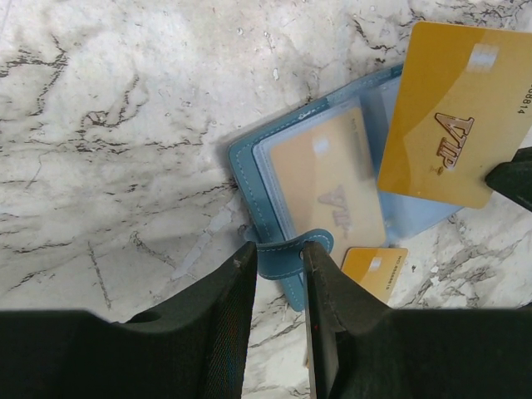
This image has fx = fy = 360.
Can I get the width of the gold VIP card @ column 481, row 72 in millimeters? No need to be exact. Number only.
53
